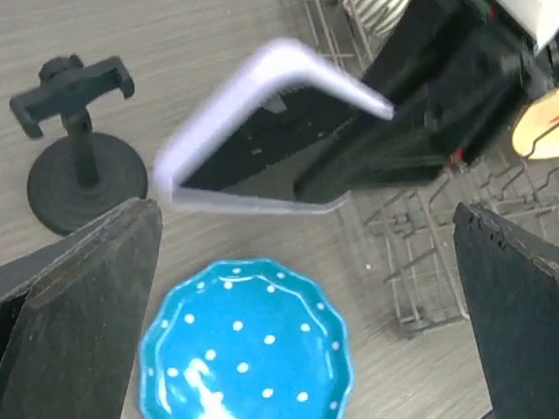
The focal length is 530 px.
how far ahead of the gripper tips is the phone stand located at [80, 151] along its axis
around 20.3 centimeters

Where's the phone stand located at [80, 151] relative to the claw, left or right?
left

